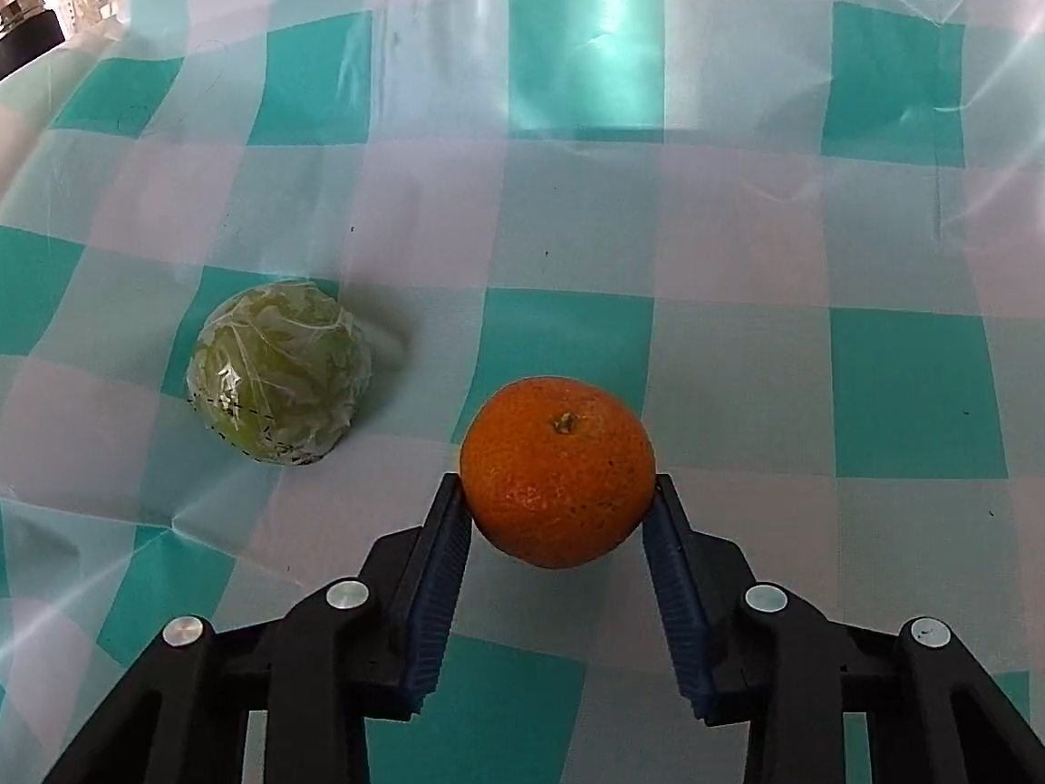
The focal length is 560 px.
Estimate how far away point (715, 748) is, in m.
0.096
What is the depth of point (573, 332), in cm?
17.8
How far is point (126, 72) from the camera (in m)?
0.191
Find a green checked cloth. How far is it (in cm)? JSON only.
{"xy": [846, 143], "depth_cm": 16.3}
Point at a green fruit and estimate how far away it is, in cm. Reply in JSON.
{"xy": [277, 380], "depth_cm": 14.4}
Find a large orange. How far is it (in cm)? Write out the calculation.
Position in the image: (554, 454)
Edges: (468, 428), (642, 515)
Apparent size = √((642 - 468)² + (515 - 428)²) = 195 px
Actual size ≈ 3.8 cm
Distance = focal length · actual size / apparent size = 560 · 3.8 / 195 = 10.9 cm
